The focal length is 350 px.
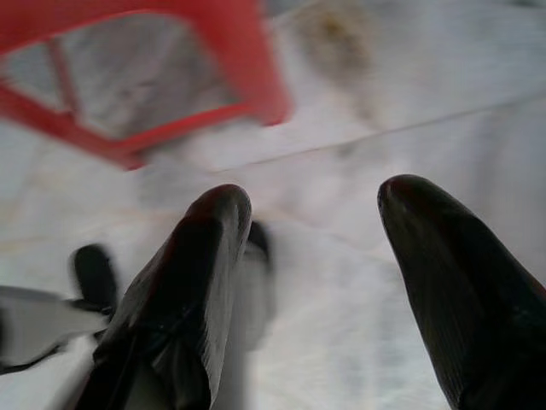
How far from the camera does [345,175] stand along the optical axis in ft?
2.117

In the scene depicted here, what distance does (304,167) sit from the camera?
2.119 feet

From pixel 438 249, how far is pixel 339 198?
58.5 cm

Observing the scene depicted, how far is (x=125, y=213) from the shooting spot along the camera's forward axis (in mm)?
675

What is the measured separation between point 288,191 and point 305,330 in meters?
0.267

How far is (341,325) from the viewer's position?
65.2cm

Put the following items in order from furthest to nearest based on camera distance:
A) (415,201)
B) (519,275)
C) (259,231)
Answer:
(259,231) → (415,201) → (519,275)

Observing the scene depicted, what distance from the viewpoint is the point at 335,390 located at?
66.2 centimetres

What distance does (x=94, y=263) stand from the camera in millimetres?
595

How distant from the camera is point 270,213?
0.650 m

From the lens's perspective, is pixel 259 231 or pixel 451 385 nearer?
pixel 451 385

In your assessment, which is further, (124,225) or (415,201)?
(124,225)

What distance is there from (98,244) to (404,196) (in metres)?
0.718

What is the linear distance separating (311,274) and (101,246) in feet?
1.374

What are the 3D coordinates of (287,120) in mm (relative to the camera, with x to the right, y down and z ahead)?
(30, -147, 643)

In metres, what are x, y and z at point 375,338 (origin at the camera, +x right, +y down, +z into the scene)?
(0.199, 0.268, 0.648)

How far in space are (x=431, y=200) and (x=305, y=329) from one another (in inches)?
24.58

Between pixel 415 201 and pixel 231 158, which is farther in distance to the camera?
pixel 231 158

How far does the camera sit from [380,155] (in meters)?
0.644

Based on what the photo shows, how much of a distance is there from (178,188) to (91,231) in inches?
8.23

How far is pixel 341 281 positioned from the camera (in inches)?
25.54

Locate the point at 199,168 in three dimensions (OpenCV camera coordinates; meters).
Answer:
(-0.140, -0.057, 0.658)

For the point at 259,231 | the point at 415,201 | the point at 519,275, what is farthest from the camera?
the point at 259,231
